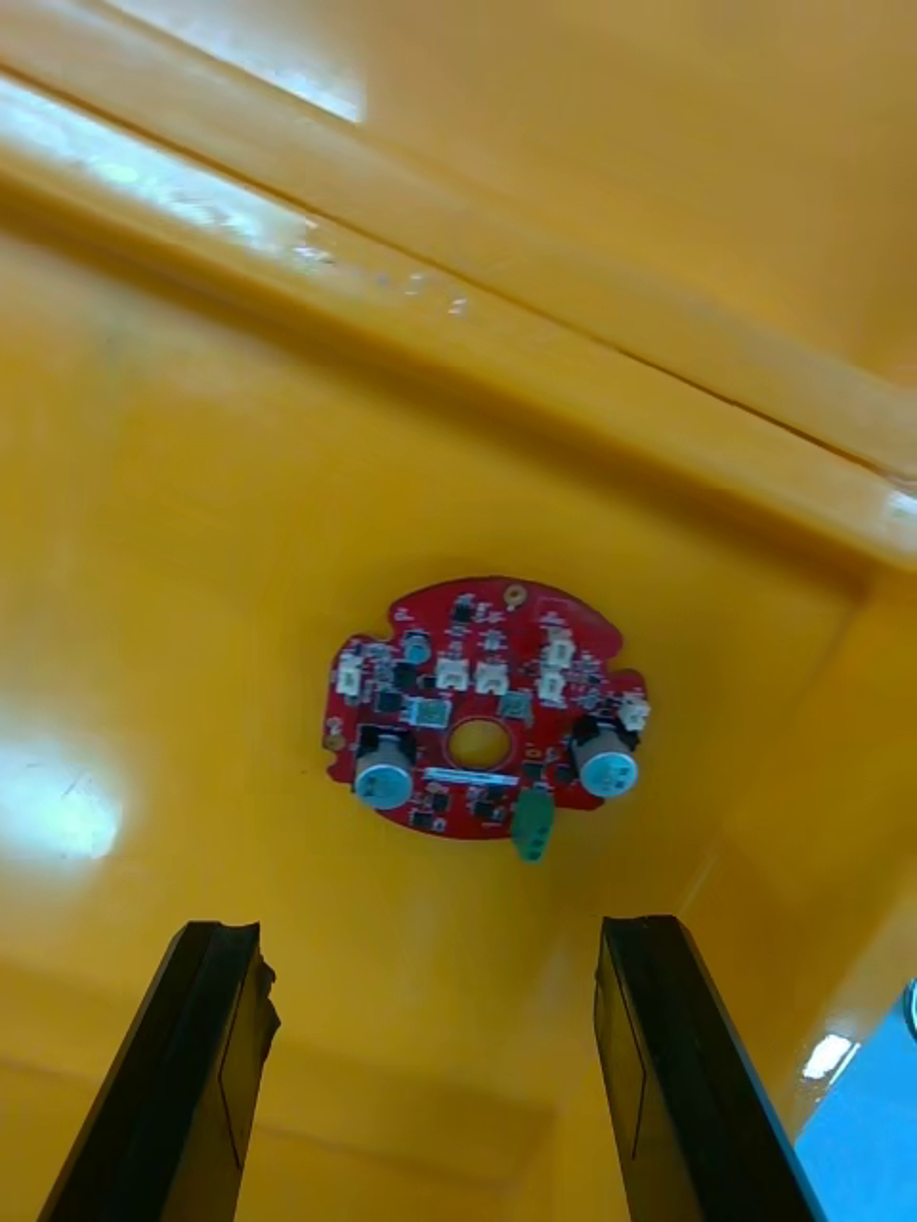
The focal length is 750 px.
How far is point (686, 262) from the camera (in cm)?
19.2
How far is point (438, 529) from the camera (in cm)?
20.7
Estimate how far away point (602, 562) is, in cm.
21.3
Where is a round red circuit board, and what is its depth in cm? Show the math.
Position in the image: (486, 705)
Edges: (331, 668), (637, 750)
Size in pixels = √((637 − 331)² + (750 − 668)²) = 317 px
True size ≈ 8.9 cm
Depth = focal length × true size / size in pixels = 750 × 8.9 / 317 = 21.1 cm
